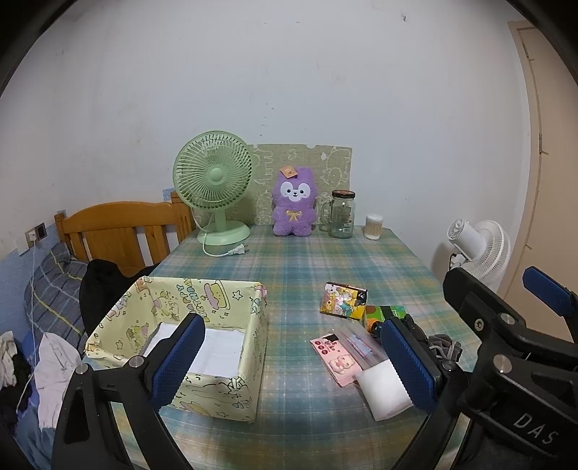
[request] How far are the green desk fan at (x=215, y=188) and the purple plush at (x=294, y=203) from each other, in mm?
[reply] 242 millimeters
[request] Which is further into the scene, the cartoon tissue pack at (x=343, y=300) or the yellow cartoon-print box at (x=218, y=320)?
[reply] the cartoon tissue pack
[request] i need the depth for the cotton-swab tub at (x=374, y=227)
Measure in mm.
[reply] 662 millimeters
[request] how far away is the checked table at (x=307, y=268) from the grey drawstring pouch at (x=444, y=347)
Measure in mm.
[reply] 346 millimeters
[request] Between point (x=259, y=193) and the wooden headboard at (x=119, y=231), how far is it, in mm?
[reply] 647 millimeters
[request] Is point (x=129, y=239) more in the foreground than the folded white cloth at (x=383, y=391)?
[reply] no
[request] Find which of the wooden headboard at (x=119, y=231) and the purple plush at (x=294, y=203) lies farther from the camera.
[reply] the wooden headboard
